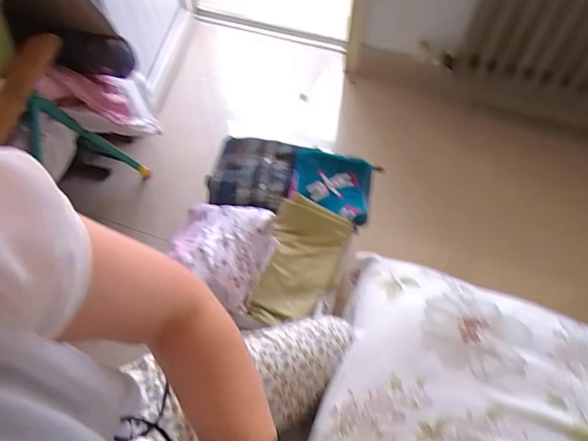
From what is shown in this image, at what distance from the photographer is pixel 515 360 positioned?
0.534m

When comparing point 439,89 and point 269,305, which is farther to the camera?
point 439,89

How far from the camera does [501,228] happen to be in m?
1.655

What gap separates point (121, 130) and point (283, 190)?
493mm

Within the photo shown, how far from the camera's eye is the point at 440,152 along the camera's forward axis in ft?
5.571

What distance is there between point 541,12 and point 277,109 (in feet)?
3.498

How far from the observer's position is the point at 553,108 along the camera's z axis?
4.680 feet

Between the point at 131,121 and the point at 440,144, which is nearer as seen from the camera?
the point at 131,121

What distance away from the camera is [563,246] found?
1508mm

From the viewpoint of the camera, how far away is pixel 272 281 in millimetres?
801

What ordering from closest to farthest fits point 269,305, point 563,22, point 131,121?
1. point 269,305
2. point 131,121
3. point 563,22

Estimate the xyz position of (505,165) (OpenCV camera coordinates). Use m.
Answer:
(0.837, -0.210, 1.606)

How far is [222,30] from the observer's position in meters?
1.779

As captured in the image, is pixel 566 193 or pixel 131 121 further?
pixel 566 193

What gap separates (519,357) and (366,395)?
0.226 metres

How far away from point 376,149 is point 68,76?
3.958 feet

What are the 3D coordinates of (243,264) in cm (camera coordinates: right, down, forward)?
(-9.9, 8.9, 78.6)

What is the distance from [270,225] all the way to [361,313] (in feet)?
1.066

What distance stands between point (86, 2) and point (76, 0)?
19mm

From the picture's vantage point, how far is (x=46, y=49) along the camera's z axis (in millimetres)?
858

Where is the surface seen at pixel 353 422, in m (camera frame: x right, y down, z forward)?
(0.077, 0.260, 0.488)

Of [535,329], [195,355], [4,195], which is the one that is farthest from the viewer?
[535,329]

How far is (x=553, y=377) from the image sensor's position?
1.713 ft
